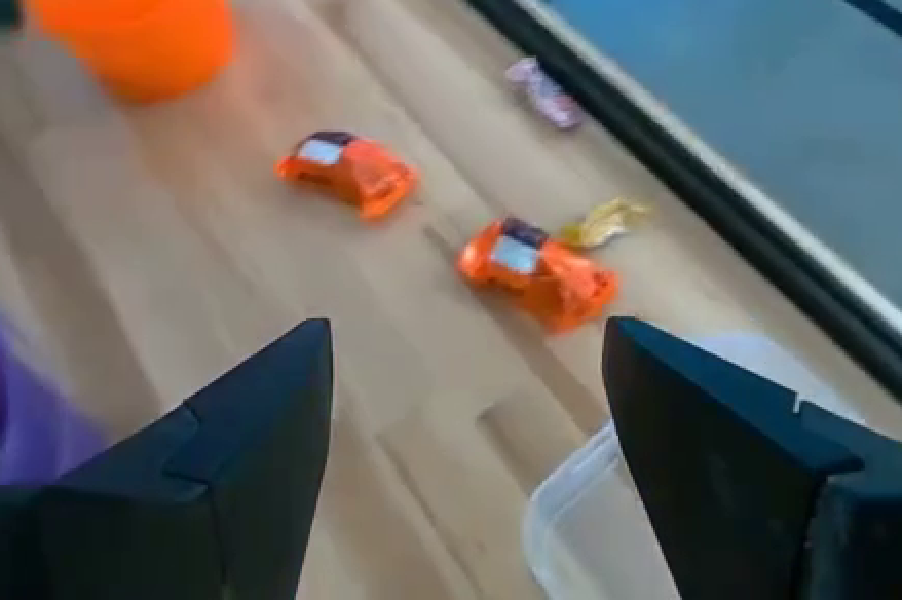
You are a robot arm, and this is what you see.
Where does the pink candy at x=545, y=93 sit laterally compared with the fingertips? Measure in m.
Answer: right: 0.073 metres
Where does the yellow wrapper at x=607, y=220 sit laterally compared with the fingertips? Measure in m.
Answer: right: 0.099 metres
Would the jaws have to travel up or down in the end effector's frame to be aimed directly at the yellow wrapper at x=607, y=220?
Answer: down
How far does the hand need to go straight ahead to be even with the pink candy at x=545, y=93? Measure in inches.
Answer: 14.3 inches
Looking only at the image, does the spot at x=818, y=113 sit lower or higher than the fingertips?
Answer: higher
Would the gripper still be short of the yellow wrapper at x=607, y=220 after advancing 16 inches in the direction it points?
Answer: no
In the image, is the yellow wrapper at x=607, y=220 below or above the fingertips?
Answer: above
